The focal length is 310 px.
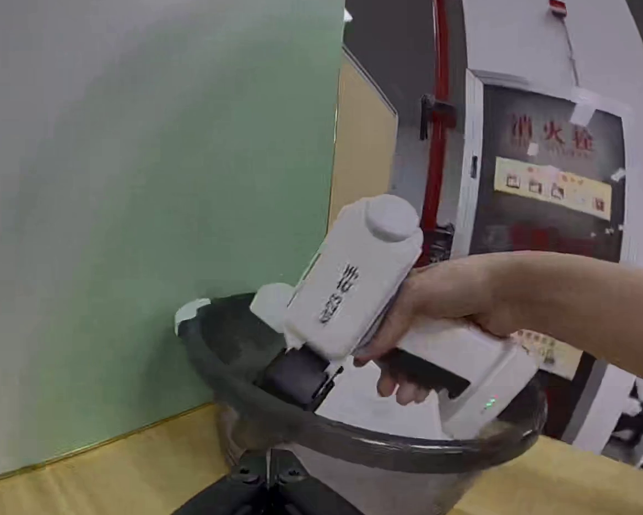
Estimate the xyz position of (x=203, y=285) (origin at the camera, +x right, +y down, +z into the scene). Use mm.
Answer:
(-135, 30, 342)

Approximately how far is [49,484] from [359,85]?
857 millimetres

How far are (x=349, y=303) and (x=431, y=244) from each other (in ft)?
4.236

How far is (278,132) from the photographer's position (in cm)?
42.3

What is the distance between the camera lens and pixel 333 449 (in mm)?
151

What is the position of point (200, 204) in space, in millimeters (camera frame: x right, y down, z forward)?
(-131, -62, 328)

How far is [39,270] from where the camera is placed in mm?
184

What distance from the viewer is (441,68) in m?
1.389

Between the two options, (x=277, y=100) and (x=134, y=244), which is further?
(x=277, y=100)

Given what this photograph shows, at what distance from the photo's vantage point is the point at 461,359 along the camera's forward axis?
19.4 centimetres

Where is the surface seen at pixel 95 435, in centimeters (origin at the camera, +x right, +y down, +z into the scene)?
(-22.8, 17.5, 22.4)

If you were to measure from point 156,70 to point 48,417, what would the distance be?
1.173ft

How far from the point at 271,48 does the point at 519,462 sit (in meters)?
0.679

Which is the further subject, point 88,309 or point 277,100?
point 277,100

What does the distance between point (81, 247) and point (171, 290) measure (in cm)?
11.0

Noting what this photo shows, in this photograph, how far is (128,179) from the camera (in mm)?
251

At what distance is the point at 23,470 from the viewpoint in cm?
14.9

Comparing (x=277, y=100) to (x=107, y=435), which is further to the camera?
(x=277, y=100)

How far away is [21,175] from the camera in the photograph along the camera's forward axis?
16.4 centimetres

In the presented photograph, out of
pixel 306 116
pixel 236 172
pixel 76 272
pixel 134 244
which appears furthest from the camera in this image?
pixel 306 116

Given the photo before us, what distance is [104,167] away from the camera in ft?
0.752

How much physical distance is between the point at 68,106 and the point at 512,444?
1.370ft

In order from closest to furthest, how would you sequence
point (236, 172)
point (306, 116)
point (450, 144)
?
point (236, 172) → point (306, 116) → point (450, 144)
